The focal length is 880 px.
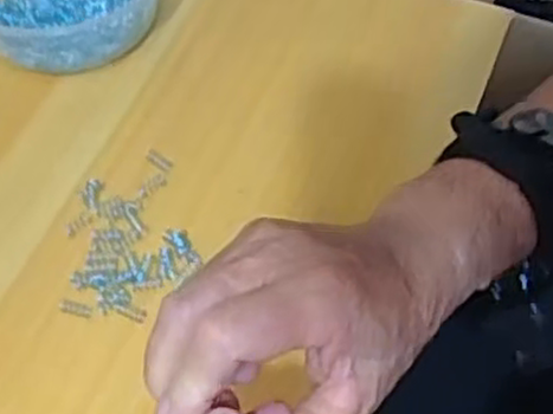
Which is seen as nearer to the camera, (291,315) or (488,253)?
(291,315)

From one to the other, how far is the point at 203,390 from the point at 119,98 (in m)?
0.294

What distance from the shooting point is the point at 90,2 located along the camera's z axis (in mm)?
569

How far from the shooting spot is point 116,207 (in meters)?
0.489

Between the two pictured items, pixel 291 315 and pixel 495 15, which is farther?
pixel 495 15

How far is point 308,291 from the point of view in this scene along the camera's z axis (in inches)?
11.35

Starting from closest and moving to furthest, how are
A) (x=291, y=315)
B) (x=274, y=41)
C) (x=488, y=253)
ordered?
(x=291, y=315), (x=488, y=253), (x=274, y=41)

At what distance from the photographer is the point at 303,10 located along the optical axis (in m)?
0.590

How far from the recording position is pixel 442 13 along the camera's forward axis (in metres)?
0.586

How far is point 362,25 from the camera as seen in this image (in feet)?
1.913

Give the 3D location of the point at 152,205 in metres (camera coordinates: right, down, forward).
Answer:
(-0.070, -0.001, 0.492)

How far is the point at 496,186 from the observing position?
35.7cm

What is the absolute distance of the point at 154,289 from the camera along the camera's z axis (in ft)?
1.499

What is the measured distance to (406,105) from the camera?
0.540 m

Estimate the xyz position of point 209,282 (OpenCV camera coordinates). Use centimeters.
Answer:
(-2.3, 2.6, 29.6)

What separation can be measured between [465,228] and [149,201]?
20.7 centimetres

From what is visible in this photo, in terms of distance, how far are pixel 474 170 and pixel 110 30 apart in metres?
0.273

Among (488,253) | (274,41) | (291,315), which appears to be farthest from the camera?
(274,41)

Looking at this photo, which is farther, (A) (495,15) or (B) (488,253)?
(A) (495,15)

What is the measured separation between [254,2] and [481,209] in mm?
289

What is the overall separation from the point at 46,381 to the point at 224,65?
0.230 m

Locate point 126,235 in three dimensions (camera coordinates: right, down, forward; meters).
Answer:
(-0.083, 0.016, 0.478)

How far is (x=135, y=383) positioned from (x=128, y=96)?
191mm
